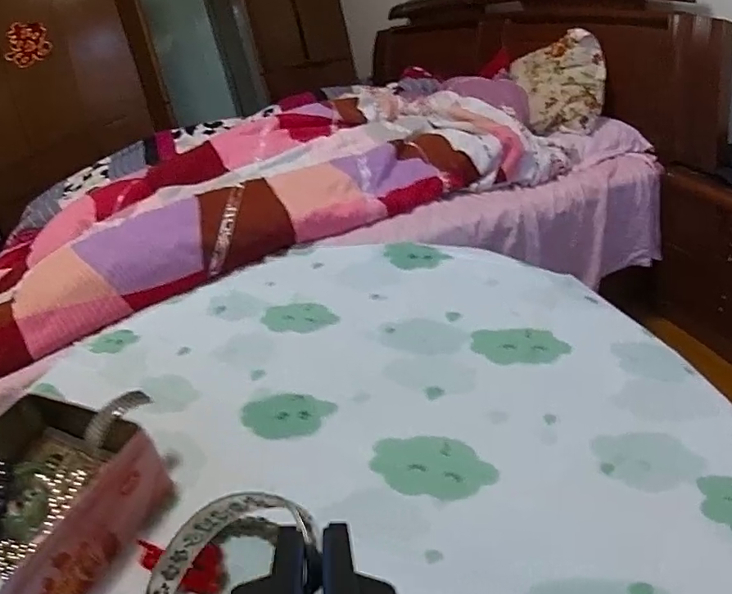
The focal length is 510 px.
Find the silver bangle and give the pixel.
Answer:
(192, 551)

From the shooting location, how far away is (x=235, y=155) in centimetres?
120.2

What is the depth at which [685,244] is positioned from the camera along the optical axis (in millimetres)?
1210

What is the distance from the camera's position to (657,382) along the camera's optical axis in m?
0.283

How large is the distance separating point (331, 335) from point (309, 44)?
3.360 metres

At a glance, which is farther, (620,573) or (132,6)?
(132,6)

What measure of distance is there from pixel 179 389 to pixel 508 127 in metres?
1.102

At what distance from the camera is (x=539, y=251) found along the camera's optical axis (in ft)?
3.648

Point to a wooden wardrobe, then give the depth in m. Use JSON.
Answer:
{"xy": [61, 43], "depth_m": 2.463}

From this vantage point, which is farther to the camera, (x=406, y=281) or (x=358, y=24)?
(x=358, y=24)

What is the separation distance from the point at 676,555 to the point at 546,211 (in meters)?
1.021

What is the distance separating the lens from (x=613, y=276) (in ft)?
4.292

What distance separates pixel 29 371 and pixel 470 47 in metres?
2.040

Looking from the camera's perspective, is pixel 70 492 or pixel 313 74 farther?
pixel 313 74

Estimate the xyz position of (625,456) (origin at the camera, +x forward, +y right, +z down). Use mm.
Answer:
(239, 145, 79)

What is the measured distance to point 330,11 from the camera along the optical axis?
10.431ft

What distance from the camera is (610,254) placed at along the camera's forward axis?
4.013 feet

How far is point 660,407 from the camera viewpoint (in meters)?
0.264

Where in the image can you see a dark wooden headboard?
(608,10)

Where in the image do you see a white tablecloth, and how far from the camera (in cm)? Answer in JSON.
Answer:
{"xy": [528, 427], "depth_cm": 27.4}

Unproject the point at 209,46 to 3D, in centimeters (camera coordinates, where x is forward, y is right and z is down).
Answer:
(357.6, -116.2, -210.2)
